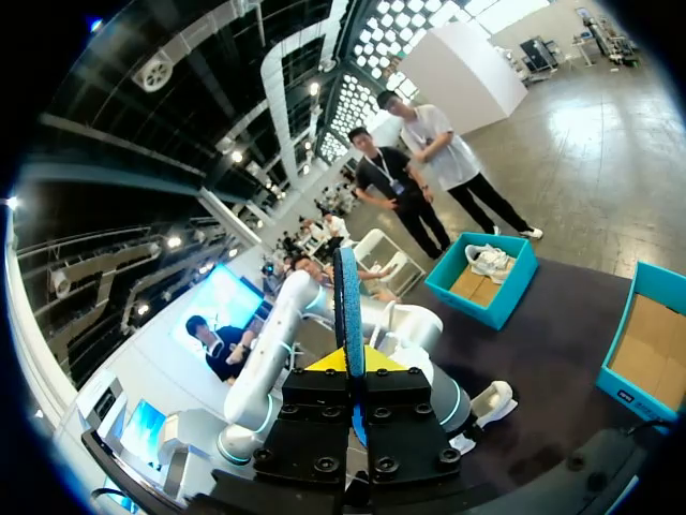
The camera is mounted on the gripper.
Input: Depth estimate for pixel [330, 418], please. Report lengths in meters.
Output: 0.07 metres
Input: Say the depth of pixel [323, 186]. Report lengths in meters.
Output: 6.44 metres
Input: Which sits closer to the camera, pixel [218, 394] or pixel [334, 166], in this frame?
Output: Pixel [218, 394]
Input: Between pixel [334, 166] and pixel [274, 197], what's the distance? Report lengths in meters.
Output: 2.04 metres
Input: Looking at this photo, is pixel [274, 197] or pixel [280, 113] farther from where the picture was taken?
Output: Pixel [274, 197]
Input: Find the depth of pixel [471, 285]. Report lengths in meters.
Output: 0.88 metres
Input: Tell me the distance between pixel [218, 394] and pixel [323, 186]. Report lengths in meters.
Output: 5.92 metres
